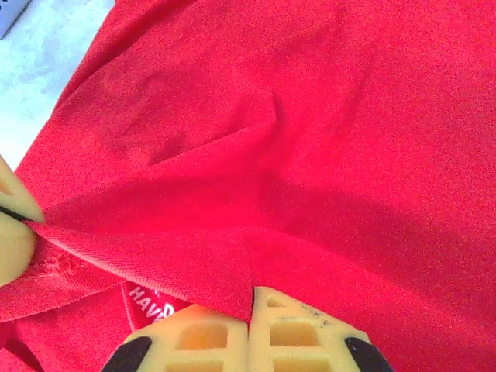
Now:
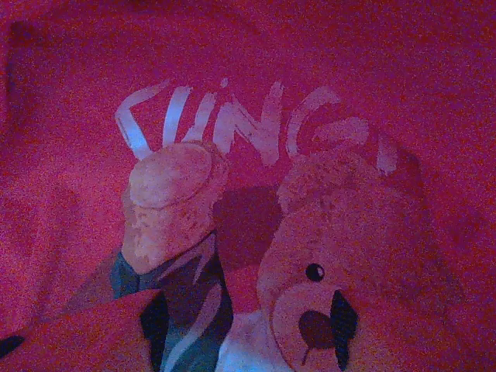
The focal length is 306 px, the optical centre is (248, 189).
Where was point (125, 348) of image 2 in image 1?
on the gripper
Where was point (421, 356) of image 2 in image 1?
on the gripper
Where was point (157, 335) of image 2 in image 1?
on the gripper
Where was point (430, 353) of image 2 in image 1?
on the gripper
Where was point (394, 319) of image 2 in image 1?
on the gripper
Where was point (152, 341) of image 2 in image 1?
on the gripper
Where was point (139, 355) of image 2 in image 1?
on the gripper
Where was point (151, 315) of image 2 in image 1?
on the gripper
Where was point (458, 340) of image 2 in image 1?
on the gripper
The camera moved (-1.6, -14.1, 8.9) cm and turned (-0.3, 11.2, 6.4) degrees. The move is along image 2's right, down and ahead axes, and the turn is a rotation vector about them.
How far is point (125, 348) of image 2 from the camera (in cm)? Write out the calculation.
In image 1: it moves with the camera, so can't triangulate
Estimated depth ≈ 6.5 cm
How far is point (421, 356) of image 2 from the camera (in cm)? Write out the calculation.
In image 1: it moves with the camera, so can't triangulate
Estimated depth ≈ 5.7 cm
